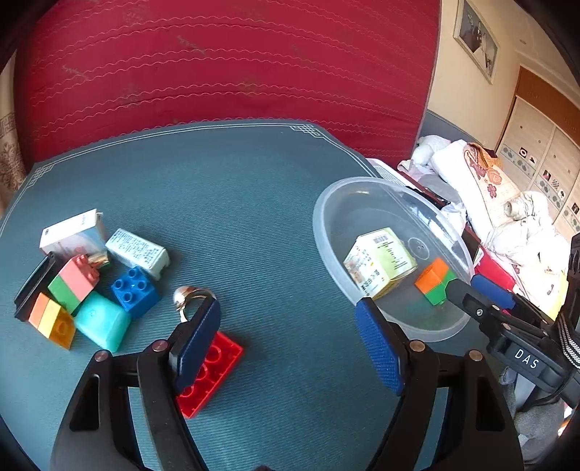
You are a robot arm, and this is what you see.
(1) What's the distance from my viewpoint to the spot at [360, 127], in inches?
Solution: 29.1 inches
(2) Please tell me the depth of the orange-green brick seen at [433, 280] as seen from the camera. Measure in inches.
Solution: 7.8 inches
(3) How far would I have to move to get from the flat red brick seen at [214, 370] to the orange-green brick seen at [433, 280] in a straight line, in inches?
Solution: 8.7 inches
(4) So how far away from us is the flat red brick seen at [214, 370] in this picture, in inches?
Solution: 4.9 inches
